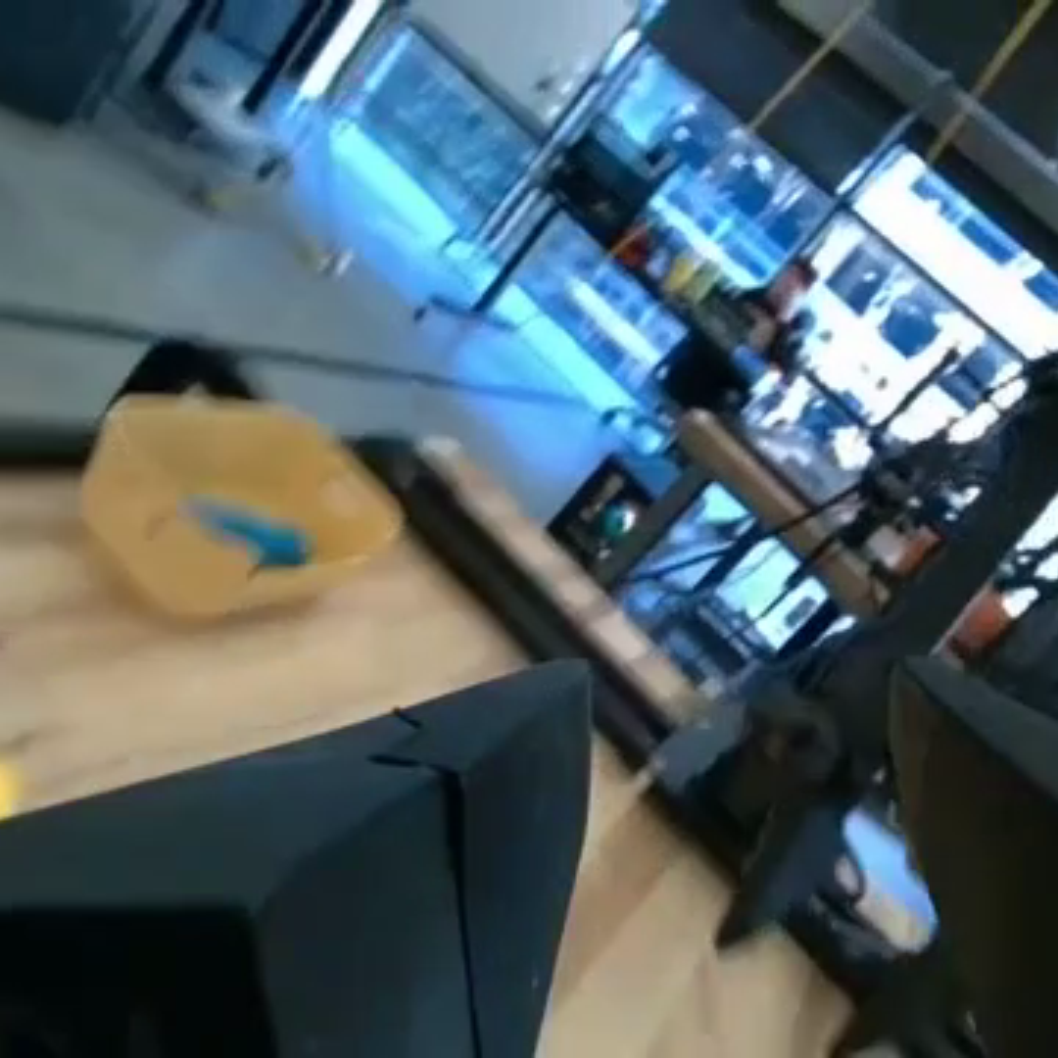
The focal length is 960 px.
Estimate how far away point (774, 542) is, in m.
1.906
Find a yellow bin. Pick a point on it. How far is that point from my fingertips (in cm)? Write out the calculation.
Where the fingertips would meet: at (744, 705), depth: about 11.0 cm
Yellow bin: at (186, 451), depth: about 50.4 cm
Forward = object depth - fingertip depth = 50.4 - 11.0 = 39.4 cm
Right of the fingertips: about -25.9 cm
Down from the fingertips: about -6.6 cm
Straight-line distance = sqrt(forward^2 + right^2 + down^2) = sqrt(39.4^2 + (-25.9)^2 + (-6.6)^2) = 47.6 cm
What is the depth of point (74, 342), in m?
2.161
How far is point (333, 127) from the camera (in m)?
5.035
